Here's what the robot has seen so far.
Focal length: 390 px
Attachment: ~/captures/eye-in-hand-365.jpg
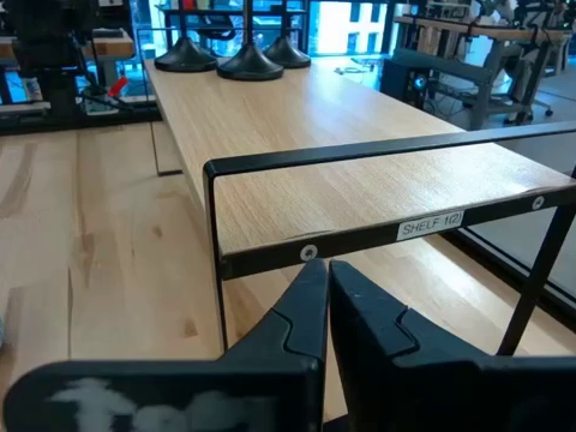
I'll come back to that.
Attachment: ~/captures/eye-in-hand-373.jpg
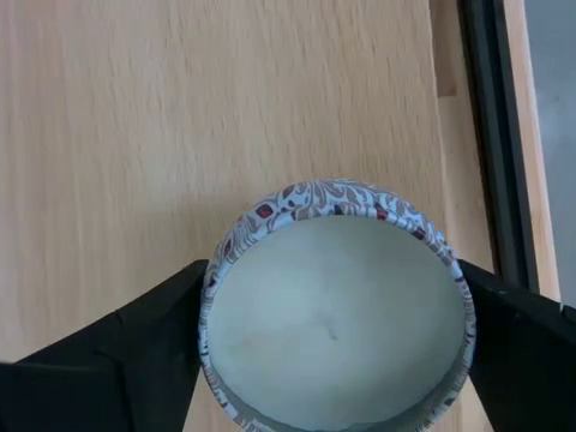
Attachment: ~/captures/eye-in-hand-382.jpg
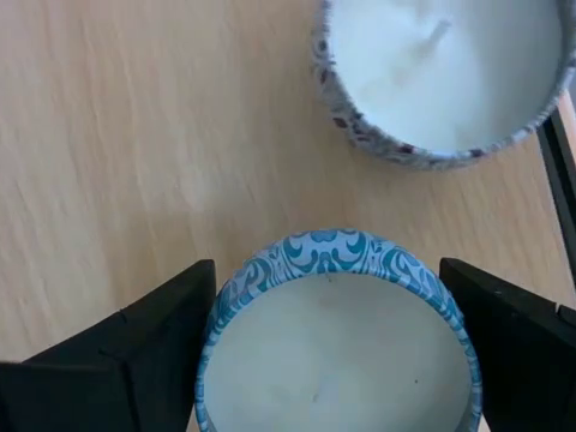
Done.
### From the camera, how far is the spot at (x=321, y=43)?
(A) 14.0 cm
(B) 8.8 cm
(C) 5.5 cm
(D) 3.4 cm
B

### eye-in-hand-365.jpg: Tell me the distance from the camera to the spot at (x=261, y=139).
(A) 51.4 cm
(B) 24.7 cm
B

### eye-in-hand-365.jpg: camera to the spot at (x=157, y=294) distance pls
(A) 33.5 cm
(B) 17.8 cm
A

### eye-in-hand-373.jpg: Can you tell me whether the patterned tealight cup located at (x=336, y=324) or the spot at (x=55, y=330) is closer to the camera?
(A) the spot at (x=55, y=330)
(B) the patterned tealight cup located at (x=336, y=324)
B

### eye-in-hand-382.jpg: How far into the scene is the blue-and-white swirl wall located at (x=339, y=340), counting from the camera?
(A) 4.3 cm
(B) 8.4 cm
B

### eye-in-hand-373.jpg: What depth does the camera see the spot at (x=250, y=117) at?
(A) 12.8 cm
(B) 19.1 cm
A

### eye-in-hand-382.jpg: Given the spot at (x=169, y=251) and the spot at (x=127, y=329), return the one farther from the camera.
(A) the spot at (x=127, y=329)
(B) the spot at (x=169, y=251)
B

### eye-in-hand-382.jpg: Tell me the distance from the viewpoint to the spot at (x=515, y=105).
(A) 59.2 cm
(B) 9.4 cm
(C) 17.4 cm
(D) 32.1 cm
B

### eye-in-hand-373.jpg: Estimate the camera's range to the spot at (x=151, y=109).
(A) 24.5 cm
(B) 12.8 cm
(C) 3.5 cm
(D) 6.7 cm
B

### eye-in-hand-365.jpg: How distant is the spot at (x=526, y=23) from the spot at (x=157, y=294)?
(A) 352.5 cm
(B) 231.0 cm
A

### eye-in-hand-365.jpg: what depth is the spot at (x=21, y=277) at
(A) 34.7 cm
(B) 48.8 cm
A

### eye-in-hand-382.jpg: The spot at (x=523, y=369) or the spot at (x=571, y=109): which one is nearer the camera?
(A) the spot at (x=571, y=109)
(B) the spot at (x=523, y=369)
B

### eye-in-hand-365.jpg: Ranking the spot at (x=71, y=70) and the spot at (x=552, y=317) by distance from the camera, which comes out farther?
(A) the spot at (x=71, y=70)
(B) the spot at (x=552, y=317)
A

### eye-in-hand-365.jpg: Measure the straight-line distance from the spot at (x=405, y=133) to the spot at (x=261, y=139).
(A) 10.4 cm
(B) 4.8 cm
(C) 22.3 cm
A

